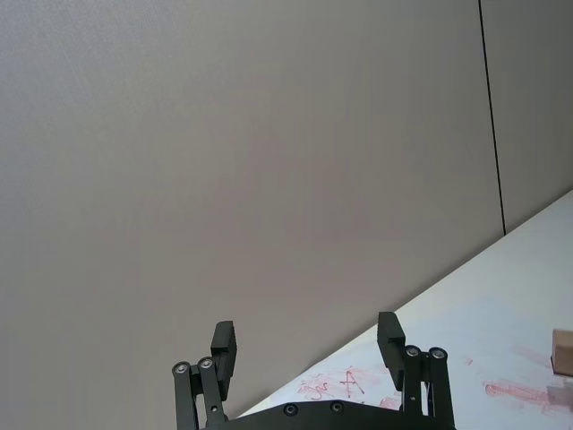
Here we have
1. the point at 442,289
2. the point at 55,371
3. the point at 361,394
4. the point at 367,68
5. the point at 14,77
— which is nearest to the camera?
the point at 14,77

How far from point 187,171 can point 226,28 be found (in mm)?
138

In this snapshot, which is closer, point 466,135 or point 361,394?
point 361,394

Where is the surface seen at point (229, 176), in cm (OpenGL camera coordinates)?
(-5.6, 4.0, -35.2)

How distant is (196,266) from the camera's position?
0.353 metres

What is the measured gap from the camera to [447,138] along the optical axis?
0.485 m

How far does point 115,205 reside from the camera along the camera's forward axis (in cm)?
30.9

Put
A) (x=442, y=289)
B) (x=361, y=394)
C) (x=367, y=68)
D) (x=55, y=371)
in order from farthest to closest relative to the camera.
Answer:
(x=442, y=289) → (x=367, y=68) → (x=361, y=394) → (x=55, y=371)

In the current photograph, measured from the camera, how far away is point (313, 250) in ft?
1.358

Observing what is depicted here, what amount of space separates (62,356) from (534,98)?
0.713m

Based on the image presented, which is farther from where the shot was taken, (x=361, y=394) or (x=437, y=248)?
(x=437, y=248)

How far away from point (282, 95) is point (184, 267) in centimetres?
20.0

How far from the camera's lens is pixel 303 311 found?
419mm

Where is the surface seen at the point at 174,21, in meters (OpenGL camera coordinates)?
(-0.097, 0.170, -0.304)

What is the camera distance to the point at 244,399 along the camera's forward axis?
397mm

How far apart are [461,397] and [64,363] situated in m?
0.360

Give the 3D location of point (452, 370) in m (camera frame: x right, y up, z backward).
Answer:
(0.167, -0.153, -0.349)

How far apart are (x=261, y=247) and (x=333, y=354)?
0.543ft

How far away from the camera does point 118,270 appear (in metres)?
0.320

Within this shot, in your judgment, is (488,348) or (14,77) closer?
(14,77)

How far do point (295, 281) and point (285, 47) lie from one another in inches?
9.93

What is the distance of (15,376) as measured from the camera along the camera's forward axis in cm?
29.6

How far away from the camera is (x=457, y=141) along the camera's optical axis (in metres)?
0.495
